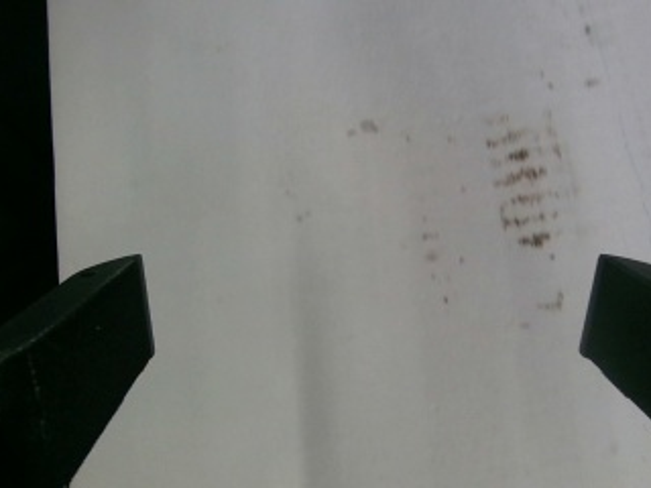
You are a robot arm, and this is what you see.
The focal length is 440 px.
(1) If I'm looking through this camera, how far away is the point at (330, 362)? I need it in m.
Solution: around 0.213 metres
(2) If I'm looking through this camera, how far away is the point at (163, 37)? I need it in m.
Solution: around 0.235 metres
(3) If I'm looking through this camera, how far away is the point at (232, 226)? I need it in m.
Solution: around 0.221 metres
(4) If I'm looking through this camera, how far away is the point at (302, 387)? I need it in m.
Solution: around 0.211 metres
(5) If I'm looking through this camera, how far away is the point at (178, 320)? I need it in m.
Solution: around 0.213 metres
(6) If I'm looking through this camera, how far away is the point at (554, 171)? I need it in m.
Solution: around 0.231 metres
